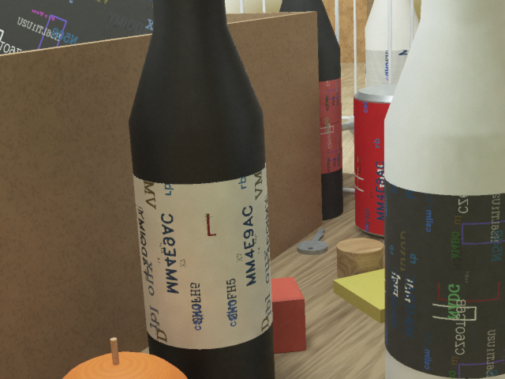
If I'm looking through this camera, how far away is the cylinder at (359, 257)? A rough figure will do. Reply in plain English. It's roughly 0.51 m from the lens.
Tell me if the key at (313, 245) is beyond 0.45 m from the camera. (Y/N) Y
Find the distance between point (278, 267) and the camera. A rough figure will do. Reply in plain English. Point (278, 267) sits about 0.55 m away.
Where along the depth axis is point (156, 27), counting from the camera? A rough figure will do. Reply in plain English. Its depth is about 0.33 m.
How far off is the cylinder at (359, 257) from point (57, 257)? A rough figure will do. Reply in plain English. I get 0.21 m.
